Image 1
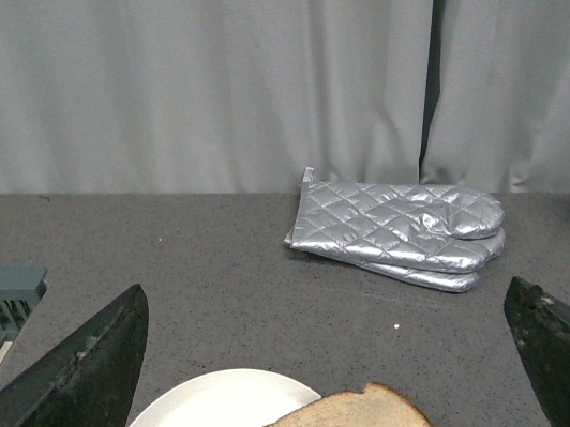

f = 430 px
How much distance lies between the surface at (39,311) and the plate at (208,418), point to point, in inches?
9 inches
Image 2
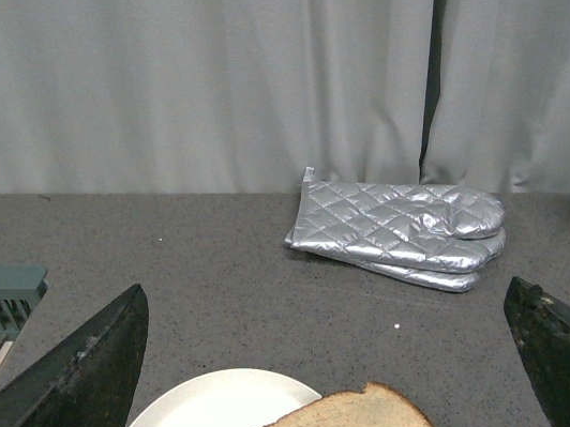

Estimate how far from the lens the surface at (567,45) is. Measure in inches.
21 inches
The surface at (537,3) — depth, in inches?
21 inches
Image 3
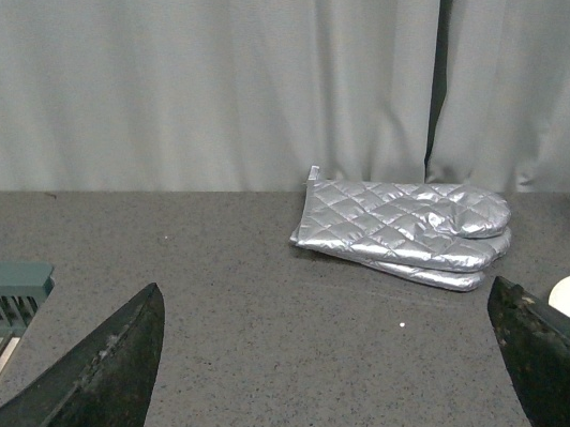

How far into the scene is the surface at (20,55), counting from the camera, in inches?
21 inches
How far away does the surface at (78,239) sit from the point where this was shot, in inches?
21 inches
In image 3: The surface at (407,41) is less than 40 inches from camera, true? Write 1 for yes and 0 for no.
1
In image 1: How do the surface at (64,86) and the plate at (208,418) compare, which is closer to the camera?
The plate at (208,418)
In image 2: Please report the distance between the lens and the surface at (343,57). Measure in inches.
21 inches
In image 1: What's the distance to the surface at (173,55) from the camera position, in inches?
21 inches
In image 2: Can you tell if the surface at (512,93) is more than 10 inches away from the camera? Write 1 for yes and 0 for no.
1
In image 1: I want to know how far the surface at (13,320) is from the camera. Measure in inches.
18 inches
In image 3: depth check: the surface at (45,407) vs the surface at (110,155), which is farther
The surface at (110,155)
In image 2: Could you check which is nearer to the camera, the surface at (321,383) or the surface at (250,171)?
The surface at (321,383)
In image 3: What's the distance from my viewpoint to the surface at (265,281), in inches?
19 inches
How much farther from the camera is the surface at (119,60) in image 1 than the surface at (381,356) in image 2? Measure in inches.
5 inches
